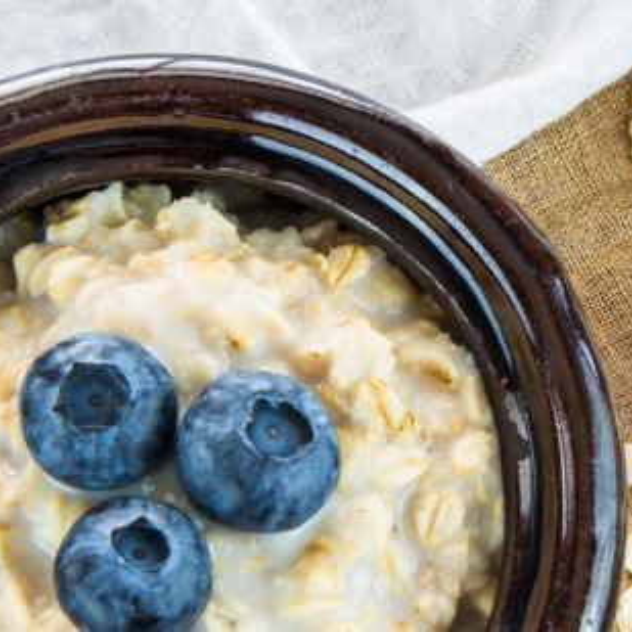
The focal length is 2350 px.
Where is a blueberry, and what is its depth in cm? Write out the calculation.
Position in the image: (258, 453)
Endpoints: (197, 397), (320, 508)
Size in the image = √((320 − 197)² + (508 − 397)²) = 166 px
Physical size ≈ 1.6 cm
Depth = focal length × physical size / size in the image = 2350 × 1.6 / 166 = 22.7 cm
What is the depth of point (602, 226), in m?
0.32
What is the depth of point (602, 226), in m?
0.32
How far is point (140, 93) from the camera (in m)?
0.25
